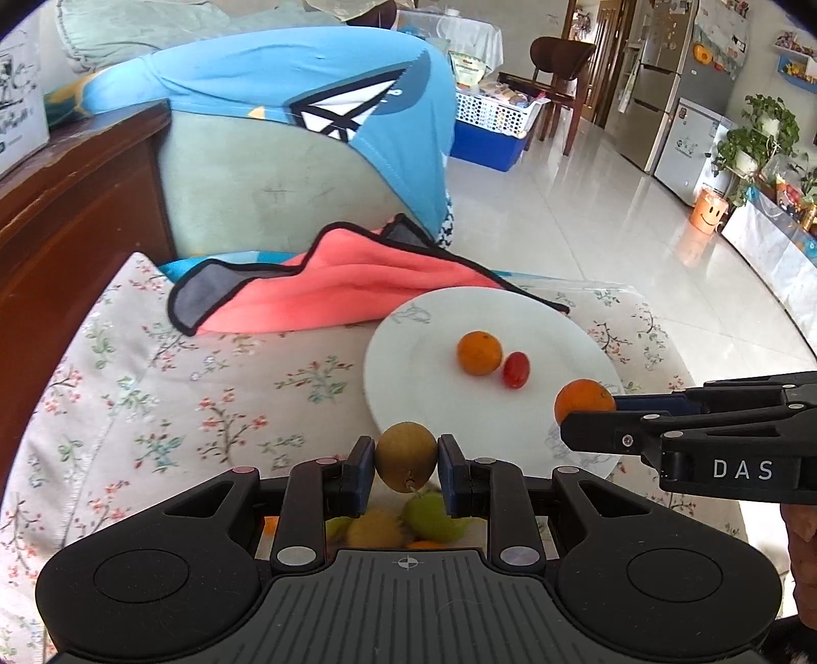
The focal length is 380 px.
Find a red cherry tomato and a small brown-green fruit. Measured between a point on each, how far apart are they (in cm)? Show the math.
Red cherry tomato: at (516, 370), depth ≈ 27.1 cm
Small brown-green fruit: at (405, 454), depth ≈ 13.9 cm
Difference in the image plane ≈ 8.3 cm
Depth difference = 27.1 − 13.9 = 13.2 cm
Straight-line distance = √(difference in the image plane² + depth difference²) = √(8.3² + 13.2²) = 15.6 cm
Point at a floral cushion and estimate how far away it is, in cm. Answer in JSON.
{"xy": [152, 399], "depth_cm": 23.9}
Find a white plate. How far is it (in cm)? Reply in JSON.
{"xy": [408, 368], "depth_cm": 27.6}
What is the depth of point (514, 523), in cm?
7.1
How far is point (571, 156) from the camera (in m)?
2.070
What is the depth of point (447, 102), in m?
0.297
